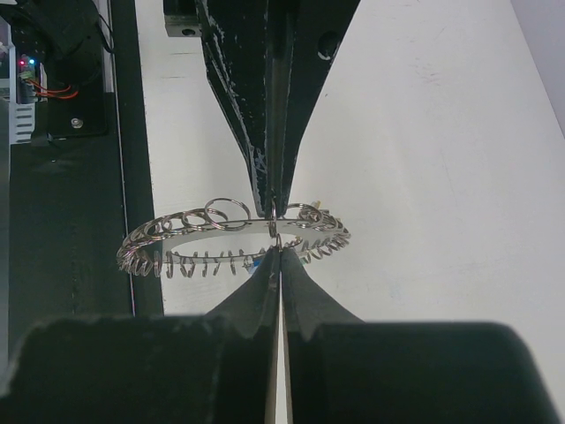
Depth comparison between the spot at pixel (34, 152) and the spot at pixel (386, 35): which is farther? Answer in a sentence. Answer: The spot at pixel (386, 35) is further away.
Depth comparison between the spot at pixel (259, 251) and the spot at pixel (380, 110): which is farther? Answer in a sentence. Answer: The spot at pixel (380, 110) is further away.
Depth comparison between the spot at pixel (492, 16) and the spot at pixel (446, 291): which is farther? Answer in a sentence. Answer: The spot at pixel (492, 16) is further away.
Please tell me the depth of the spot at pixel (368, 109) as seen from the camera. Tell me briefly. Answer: 55.0 cm from the camera.
